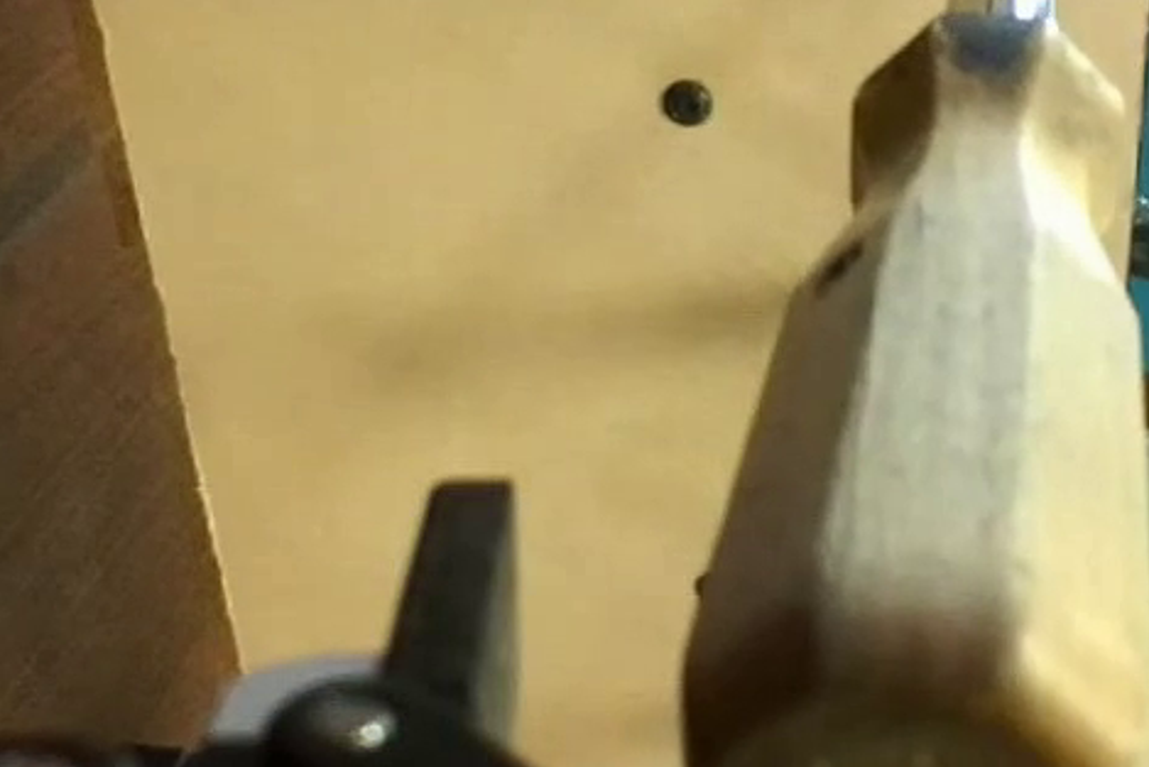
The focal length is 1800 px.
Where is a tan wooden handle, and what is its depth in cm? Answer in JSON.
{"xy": [922, 643], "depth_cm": 12.6}
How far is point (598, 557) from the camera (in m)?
0.594
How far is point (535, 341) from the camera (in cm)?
55.3
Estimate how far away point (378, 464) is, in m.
0.594
